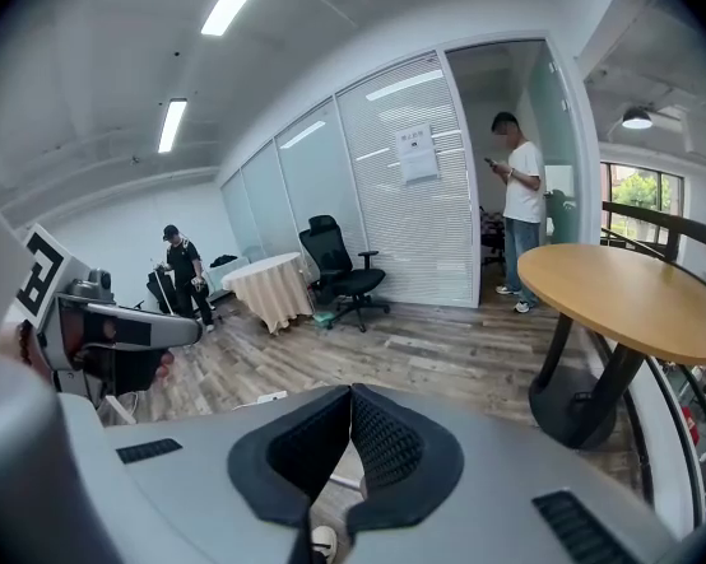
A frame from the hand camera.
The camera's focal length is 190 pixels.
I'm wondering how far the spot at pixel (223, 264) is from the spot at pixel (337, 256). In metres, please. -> Roughly 3.048 metres.
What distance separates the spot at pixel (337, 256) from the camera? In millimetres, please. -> It's roughly 1987 millimetres from the lens.
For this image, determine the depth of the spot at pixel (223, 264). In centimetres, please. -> Roughly 362.8 centimetres.
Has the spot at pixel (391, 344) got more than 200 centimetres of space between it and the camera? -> no
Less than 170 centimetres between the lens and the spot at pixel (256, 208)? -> no
